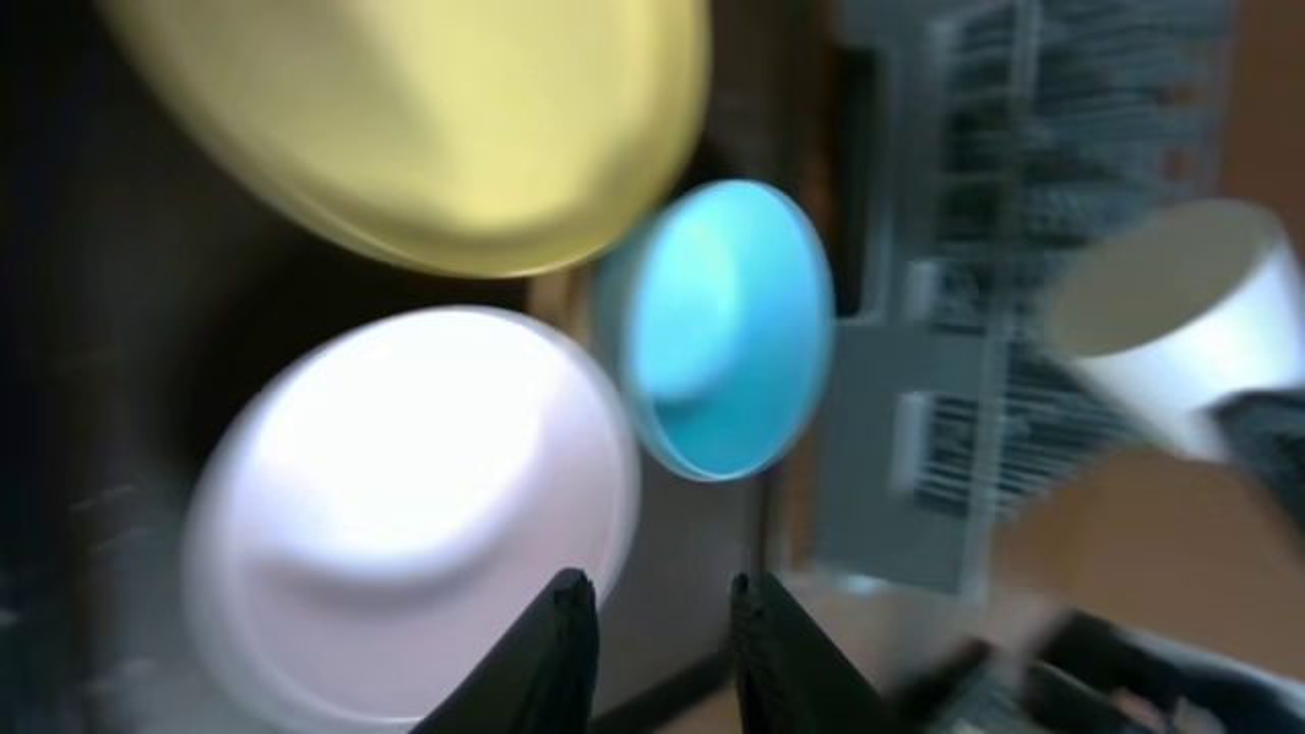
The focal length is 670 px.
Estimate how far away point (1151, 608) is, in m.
0.86
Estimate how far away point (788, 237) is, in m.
0.29
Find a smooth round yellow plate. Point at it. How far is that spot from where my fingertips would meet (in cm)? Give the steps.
Where the fingertips would meet: pixel (650, 602), depth ~ 9.5 cm
Smooth round yellow plate: pixel (463, 131), depth ~ 22.1 cm
Ahead = object depth - fingertip depth = 22.1 - 9.5 = 12.6 cm
Right of the fingertips ~ -6.4 cm
Down from the fingertips ~ -11.3 cm
Distance = sqrt(ahead**2 + right**2 + down**2) = sqrt(12.6**2 + (-6.4)**2 + (-11.3)**2) = 18.1 cm
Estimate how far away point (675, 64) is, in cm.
25.9
